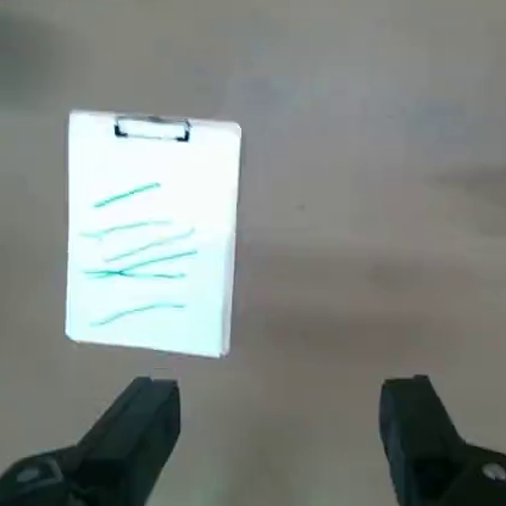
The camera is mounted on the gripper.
Prompt: Would you mind estimating how wide the paper is? [cm]
Response: about 22.2 cm

Prompt: From the camera, how far is the paper? [cm]
Response: about 61.1 cm

